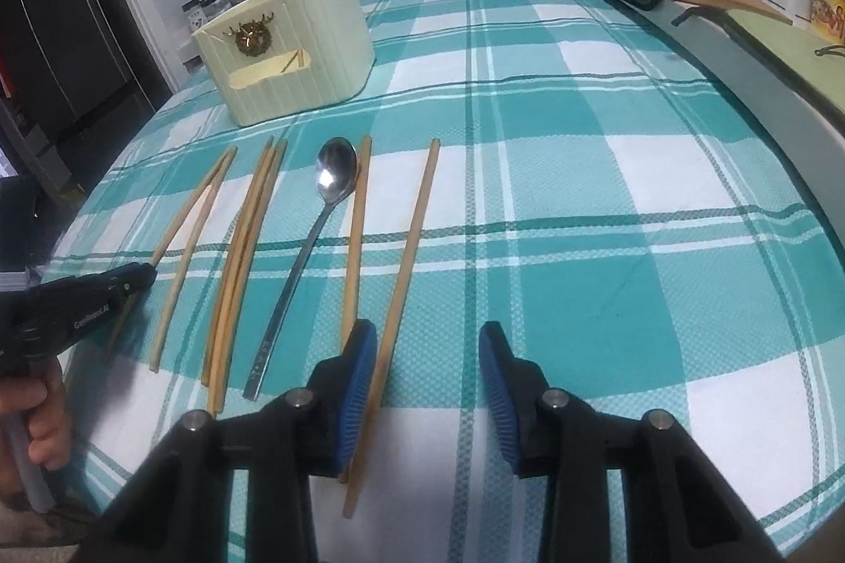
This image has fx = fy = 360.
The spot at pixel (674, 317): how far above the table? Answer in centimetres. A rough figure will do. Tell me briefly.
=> It's 0 centimeters up.
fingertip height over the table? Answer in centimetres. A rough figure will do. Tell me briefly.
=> The tips are 3 centimeters up.
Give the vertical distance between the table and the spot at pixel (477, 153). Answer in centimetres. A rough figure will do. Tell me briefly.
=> It's 0 centimeters up.
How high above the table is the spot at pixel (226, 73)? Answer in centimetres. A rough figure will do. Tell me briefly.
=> Its height is 7 centimeters.
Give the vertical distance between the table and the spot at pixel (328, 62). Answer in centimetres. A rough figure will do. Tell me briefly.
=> It's 4 centimeters up.
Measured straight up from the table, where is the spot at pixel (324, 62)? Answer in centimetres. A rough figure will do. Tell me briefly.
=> Its height is 4 centimeters.
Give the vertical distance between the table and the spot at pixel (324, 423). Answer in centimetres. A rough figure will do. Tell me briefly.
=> It's 8 centimeters up.
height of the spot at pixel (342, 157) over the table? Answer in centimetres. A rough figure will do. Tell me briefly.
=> Its height is 2 centimeters.
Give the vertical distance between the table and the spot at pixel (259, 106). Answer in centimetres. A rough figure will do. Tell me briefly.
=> It's 2 centimeters up.
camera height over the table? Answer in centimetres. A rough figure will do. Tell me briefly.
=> It's 15 centimeters up.
